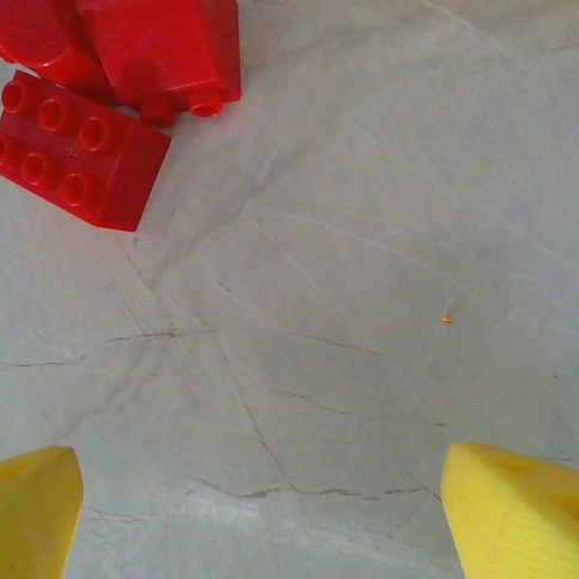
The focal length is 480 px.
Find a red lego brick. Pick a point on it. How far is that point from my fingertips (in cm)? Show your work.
Where the fingertips would meet: at (260, 469), depth ≈ 9.3 cm
Red lego brick: at (87, 157), depth ≈ 13.3 cm
Forward = object depth - fingertip depth = 13.3 - 9.3 = 4.0 cm
Right of the fingertips ≈ -4.8 cm
Down from the fingertips ≈ -7.3 cm
Total distance = √(forward² + right² + down²) = √(4.0² + (-4.8)² + (-7.3)²) = 9.6 cm
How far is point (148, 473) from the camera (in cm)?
15.1
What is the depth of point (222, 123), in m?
0.139
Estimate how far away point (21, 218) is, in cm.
16.7
